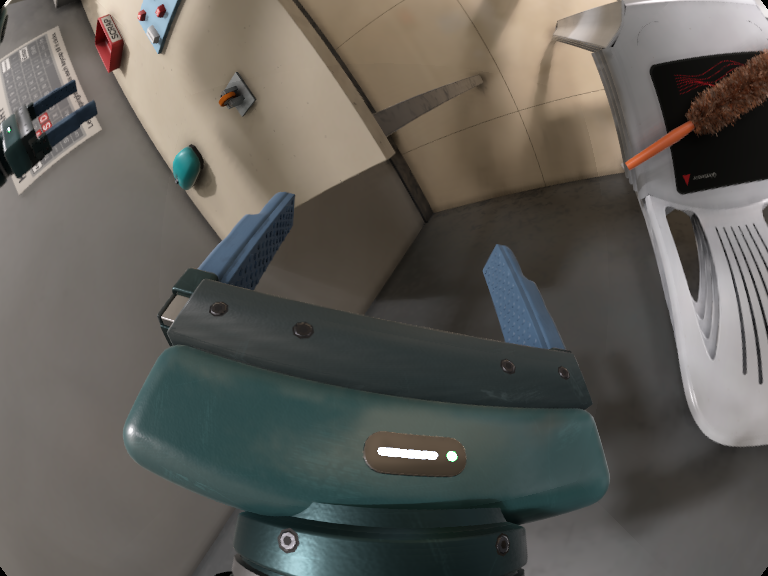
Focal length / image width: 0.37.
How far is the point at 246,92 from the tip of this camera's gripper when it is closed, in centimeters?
29.3

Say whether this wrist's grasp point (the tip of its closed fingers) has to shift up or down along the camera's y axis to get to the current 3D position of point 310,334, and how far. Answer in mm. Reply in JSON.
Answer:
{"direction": "down", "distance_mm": 40}

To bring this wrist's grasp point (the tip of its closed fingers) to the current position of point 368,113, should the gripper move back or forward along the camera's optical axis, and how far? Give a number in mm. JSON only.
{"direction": "forward", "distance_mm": 101}

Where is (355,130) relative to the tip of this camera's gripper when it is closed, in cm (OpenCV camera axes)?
(-3.5, -12.8, 10.6)

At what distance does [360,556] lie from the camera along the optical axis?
0.083ft

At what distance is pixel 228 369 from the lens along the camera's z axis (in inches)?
1.87

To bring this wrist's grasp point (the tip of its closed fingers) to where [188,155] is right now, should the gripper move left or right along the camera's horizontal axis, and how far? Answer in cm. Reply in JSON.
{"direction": "left", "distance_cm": 34.2}

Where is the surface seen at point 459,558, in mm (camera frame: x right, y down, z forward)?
(10, 37, 25)

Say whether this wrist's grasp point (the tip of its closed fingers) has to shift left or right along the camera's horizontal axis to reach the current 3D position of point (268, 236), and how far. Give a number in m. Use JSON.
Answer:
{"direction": "left", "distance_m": 0.054}

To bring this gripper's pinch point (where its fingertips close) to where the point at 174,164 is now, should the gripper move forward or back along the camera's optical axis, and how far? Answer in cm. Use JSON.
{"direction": "forward", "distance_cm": 23.5}

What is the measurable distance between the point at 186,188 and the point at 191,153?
0.099 metres

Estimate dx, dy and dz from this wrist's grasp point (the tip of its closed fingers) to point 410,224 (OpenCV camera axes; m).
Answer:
(0.100, -0.226, 0.980)

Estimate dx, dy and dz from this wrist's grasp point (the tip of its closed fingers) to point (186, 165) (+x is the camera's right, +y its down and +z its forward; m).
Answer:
(-0.348, -0.182, 0.230)

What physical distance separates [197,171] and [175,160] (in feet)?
0.166

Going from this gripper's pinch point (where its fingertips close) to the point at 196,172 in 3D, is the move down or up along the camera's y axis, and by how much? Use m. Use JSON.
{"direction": "up", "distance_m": 0.176}

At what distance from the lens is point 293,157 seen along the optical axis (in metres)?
0.316

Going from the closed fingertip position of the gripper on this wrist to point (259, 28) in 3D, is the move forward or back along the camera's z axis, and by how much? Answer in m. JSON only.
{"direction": "forward", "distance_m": 0.045}

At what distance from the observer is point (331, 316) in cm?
6.5

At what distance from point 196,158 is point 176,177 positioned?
0.081 m

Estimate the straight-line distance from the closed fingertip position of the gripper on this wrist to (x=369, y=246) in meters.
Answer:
0.804
